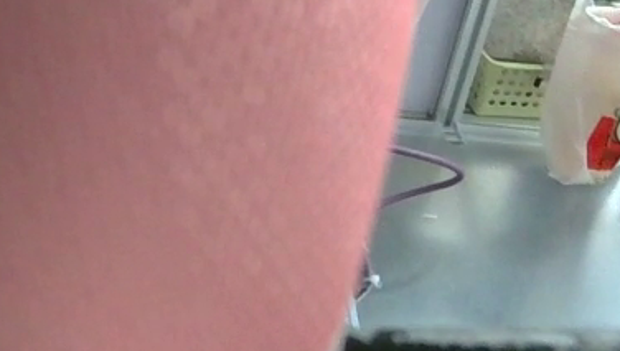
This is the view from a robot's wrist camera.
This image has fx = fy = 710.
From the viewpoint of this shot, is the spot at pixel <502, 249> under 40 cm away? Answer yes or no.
no
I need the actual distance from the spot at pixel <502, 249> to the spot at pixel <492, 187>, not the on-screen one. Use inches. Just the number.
4.3
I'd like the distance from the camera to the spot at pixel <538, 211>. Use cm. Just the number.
81.0
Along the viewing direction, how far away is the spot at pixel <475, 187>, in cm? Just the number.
82.9
